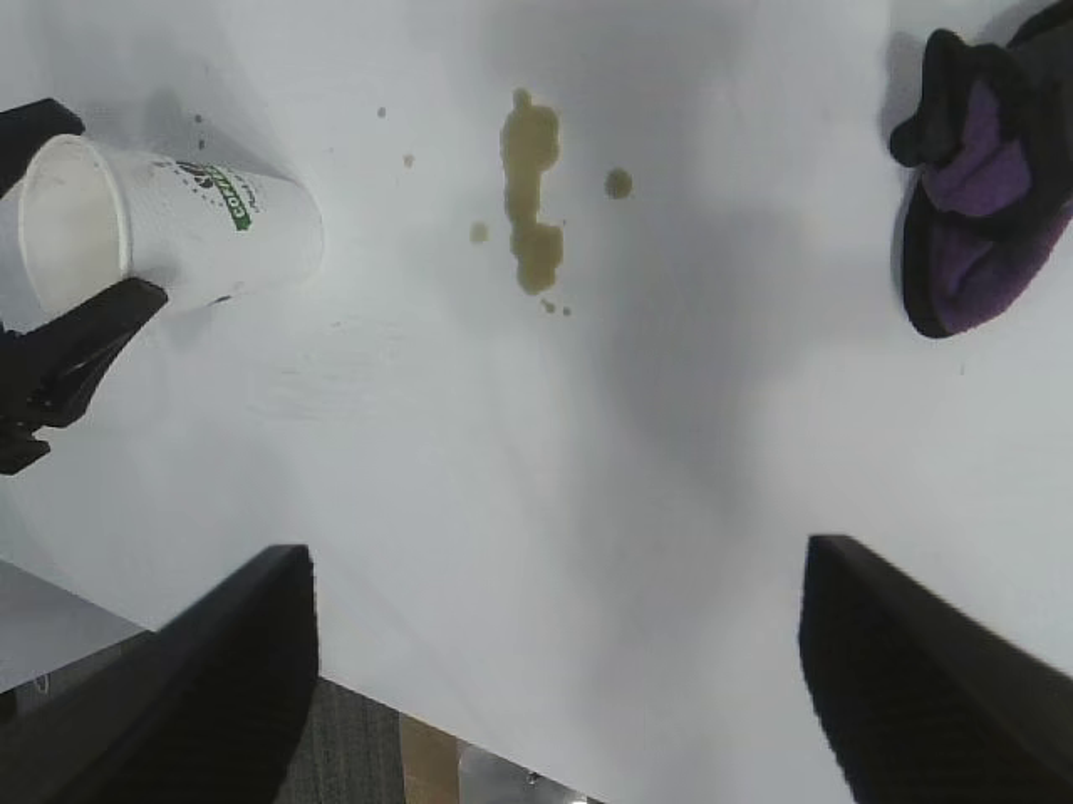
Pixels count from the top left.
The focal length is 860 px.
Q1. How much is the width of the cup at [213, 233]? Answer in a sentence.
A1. Measured across, the cup at [213, 233] comes to 6.5 cm.

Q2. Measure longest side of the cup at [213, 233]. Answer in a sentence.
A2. The span of the cup at [213, 233] along its longest direction is 13.6 cm.

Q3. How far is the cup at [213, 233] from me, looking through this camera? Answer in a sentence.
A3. Looking through the camera, the cup at [213, 233] is about 38.4 cm away.

